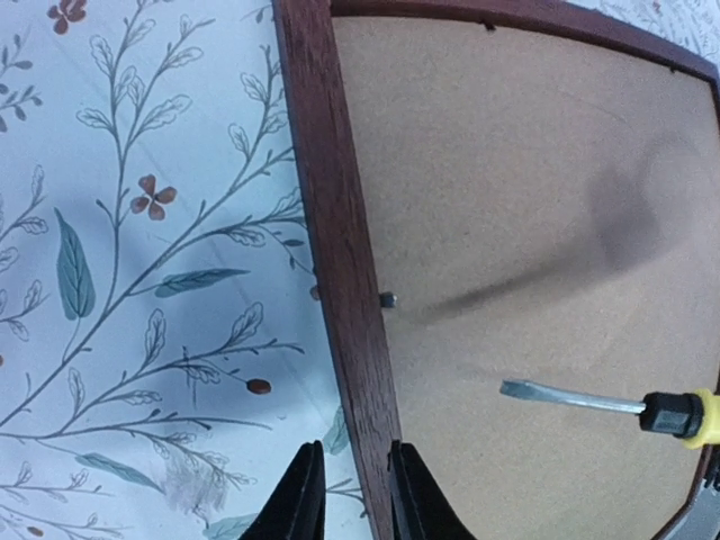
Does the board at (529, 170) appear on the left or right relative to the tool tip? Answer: Right
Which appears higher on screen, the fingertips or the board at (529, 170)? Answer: The board at (529, 170)
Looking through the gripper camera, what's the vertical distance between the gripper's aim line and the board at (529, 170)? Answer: Up 62 mm
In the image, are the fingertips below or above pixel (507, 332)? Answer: Below
